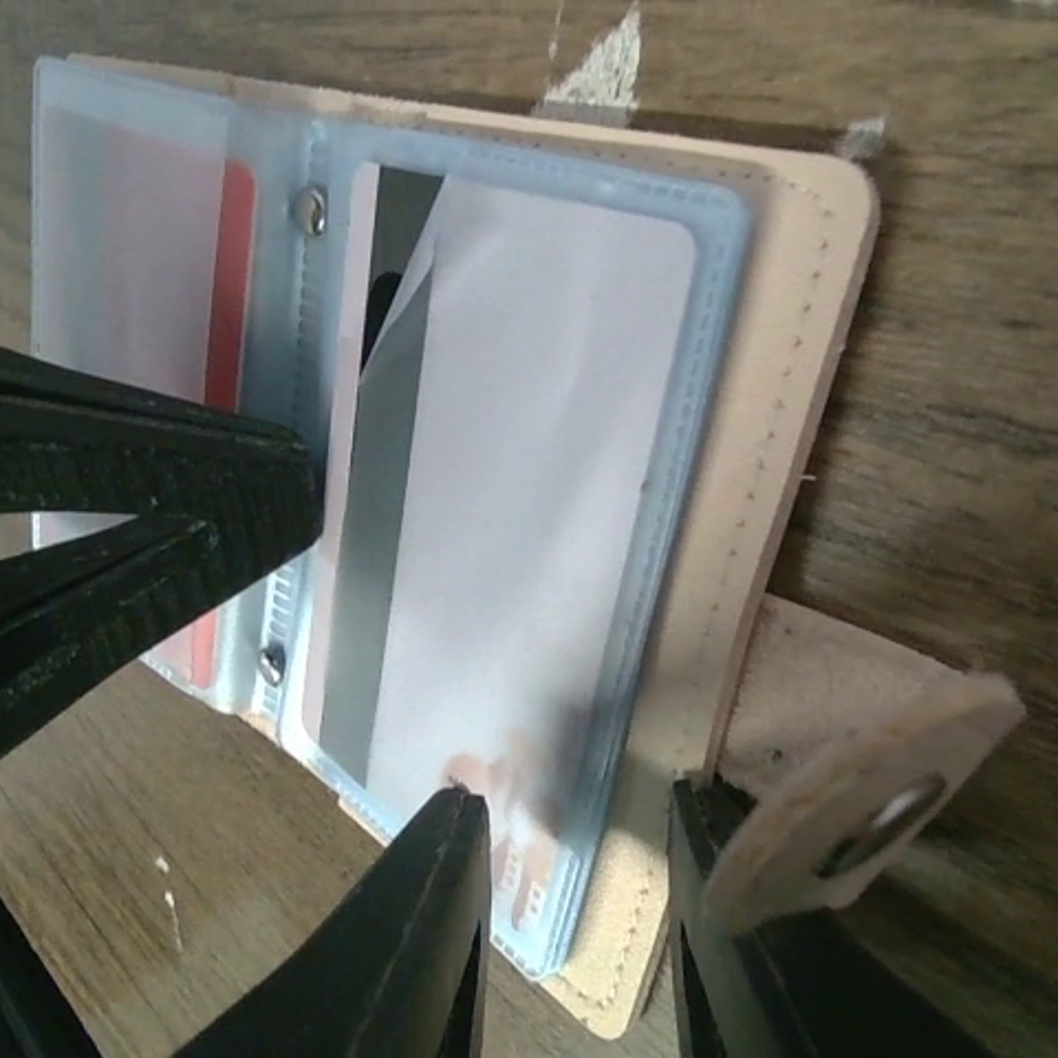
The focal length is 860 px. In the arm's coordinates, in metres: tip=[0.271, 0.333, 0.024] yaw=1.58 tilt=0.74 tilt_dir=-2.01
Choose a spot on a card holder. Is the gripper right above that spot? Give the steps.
Card holder: pixel (488, 325)
Where the gripper would land: (598, 827)
Gap right in the picture ≈ -0.013 m
Gap up in the picture ≈ 0.057 m
Picture right, in the arm's axes = (cos(yaw), sin(yaw)) = (cos(1.58), sin(1.58)) = (-0.009, 1.000)
Picture up, in the arm's axes = (-sin(yaw), cos(yaw)) = (-1.000, -0.009)
Move = gap right × picture right + gap up × picture up = -0.013 × (-0.009, 1.000) + 0.057 × (-1.000, -0.009) = (-0.057, -0.014) m
Goal = tip + move = (0.271, 0.333) + (-0.057, -0.014) = (0.214, 0.319) m
Distance to move = √((-0.057)² + (-0.014)²) = 0.059 m
Lined up (within 0.02 m)? 0.059 ≥ 0.02, so no
